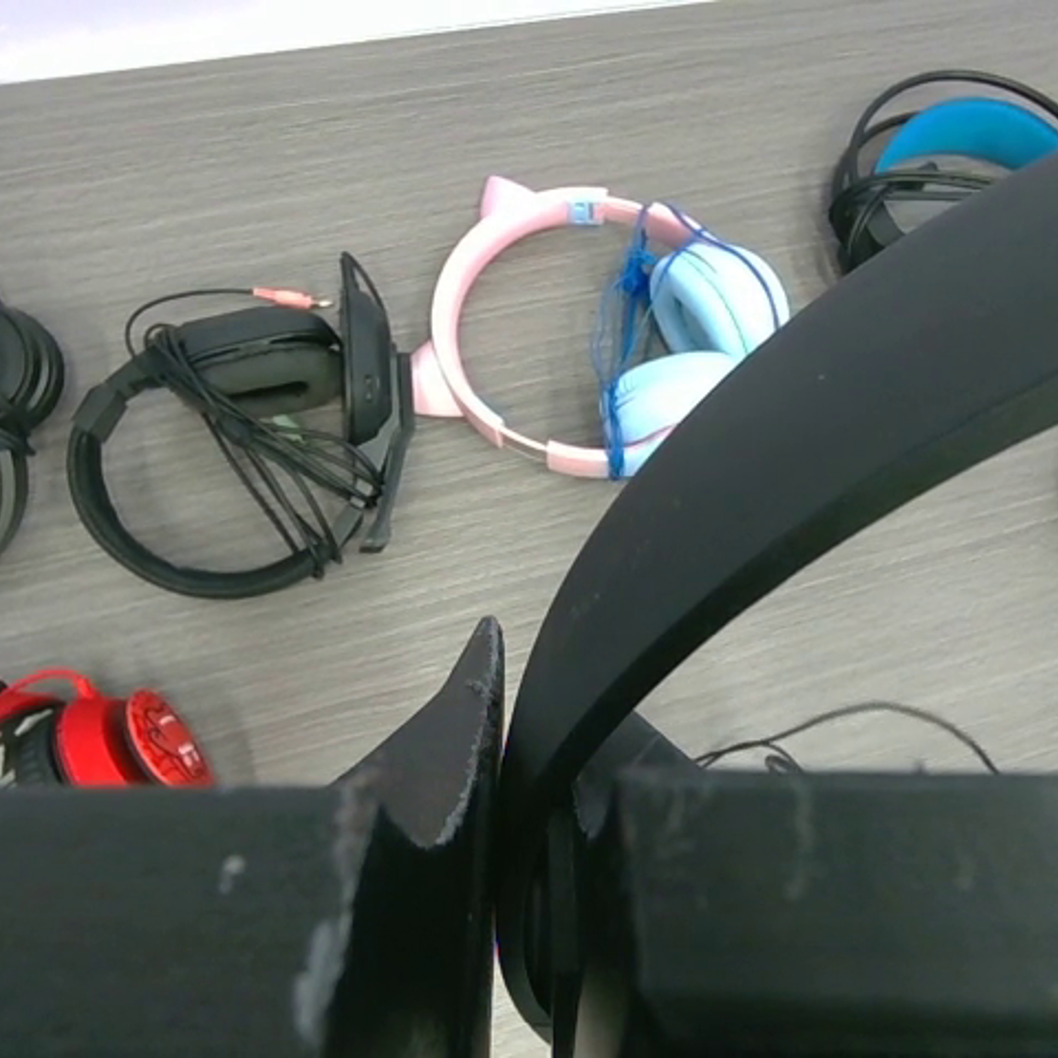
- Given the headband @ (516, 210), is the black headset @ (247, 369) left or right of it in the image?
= left
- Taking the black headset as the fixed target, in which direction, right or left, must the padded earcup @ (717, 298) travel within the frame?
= left
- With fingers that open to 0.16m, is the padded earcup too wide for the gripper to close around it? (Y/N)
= N
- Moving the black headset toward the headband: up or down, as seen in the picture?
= up
